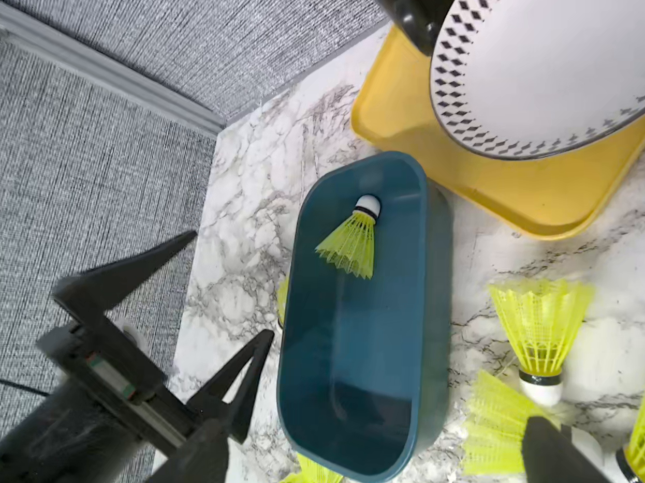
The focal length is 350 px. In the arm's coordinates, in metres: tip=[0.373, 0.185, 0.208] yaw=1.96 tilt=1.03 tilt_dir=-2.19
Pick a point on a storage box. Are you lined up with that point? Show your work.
Storage box: pixel (351, 374)
Going straight down, the gripper lands at: (568, 410)
Error right in the picture ≈ -0.200 m
Error up in the picture ≈ 0.023 m
Picture right, in the arm's axes = (cos(yaw), sin(yaw)) = (cos(1.96), sin(1.96)) = (-0.379, 0.925)
Picture up, in the arm's axes = (-sin(yaw), cos(yaw)) = (-0.925, -0.379)
Move = error right · picture right + error up · picture up = -0.200 · (-0.379, 0.925) + 0.023 · (-0.925, -0.379) = (0.055, -0.194) m
New position = tip + move = (0.373, 0.185) + (0.055, -0.194) = (0.428, -0.009) m
Length of the move = √(0.055² + (-0.194)²) = 0.202 m
Lined up (within 0.02 m)? 0.202 ≥ 0.02, so no
